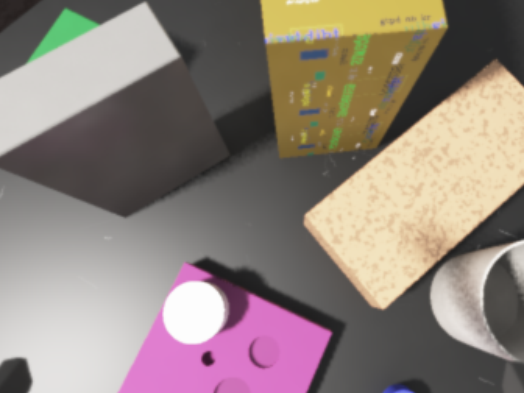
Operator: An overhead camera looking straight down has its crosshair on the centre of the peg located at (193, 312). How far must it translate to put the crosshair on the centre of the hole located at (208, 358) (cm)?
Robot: 3
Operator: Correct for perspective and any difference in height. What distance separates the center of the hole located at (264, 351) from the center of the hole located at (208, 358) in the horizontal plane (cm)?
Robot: 4
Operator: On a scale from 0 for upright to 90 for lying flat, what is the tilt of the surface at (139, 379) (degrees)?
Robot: 90
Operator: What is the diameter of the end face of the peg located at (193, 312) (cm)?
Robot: 4
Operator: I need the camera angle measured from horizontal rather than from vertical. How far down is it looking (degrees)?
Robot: 79
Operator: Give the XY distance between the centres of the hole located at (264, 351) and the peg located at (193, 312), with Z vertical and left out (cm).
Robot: 5
